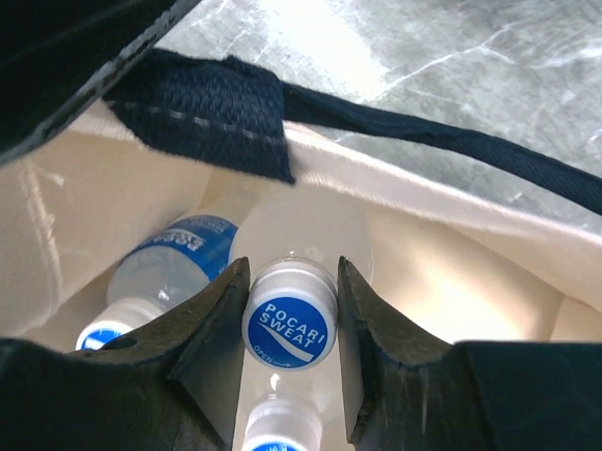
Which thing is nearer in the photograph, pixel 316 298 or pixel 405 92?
pixel 316 298

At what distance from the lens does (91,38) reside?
0.220ft

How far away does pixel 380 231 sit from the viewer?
13.36 inches

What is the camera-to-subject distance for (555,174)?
0.188 meters

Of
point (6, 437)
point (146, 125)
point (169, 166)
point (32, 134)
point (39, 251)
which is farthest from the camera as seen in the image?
point (169, 166)

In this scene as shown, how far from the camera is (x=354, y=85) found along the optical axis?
1.046ft

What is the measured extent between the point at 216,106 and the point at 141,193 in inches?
4.28

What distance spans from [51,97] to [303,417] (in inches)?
5.28

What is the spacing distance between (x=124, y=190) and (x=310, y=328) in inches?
3.52

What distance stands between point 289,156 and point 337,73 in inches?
10.03

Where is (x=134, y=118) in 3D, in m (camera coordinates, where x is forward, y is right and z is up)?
(0.086, -0.035, 0.023)

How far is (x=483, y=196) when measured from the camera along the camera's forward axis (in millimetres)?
327

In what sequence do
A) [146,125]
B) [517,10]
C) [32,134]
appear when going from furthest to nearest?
[517,10], [146,125], [32,134]

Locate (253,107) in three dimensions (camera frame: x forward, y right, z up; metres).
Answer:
(0.078, -0.009, 0.023)

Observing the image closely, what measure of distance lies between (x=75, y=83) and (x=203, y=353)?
5.5 cm

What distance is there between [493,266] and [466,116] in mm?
124

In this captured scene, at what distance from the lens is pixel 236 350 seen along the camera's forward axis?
0.119 metres

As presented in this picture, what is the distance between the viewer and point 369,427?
64mm

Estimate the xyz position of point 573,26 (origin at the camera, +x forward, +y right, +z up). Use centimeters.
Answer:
(29.2, 20.1, 14.7)

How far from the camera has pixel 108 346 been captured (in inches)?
2.91

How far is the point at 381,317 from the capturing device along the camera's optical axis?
91 millimetres
